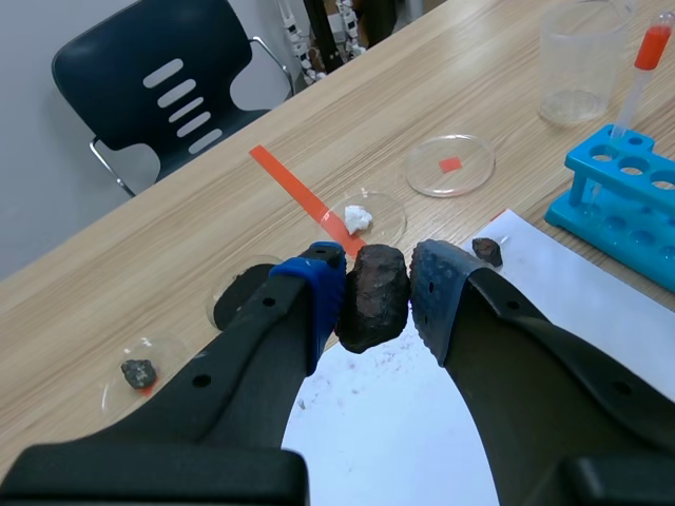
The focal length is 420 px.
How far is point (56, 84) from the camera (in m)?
0.953
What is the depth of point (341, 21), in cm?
189.4
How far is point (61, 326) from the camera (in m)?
0.450
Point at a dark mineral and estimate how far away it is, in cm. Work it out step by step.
Position in the image: (373, 316)
Endpoints: (365, 349), (388, 246)
Size in pixels = sqrt((388 - 365)^2 + (349 - 246)^2) = 106 px
Real size: about 3.6 cm
Depth = focal length * real size / size in pixels = 420 * 3.6 / 106 = 14.3 cm
